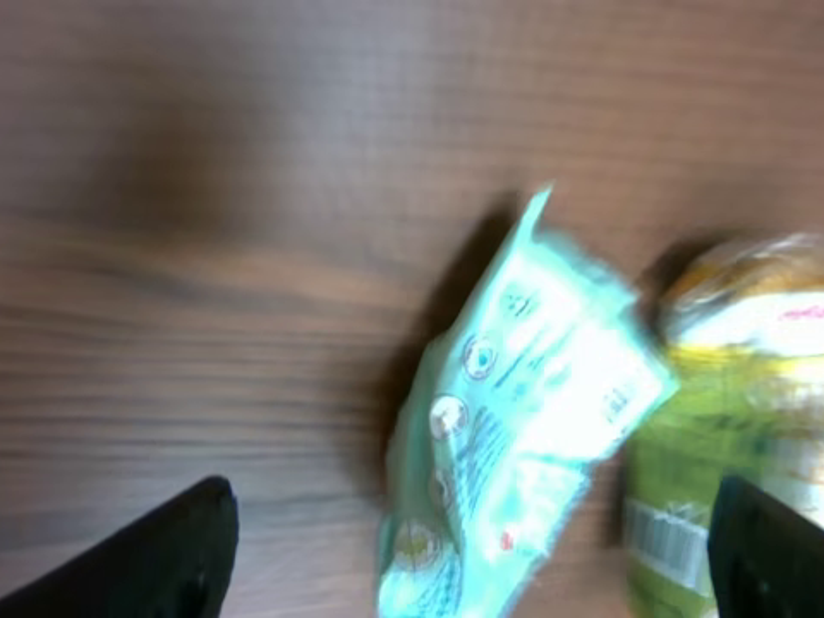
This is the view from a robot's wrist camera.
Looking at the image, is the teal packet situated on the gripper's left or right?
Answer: Relative to the end effector, the teal packet falls on the right.
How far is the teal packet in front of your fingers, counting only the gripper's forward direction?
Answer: Moving straight along its axis, the tool tip reaches the level of the teal packet after 6.3 centimeters.
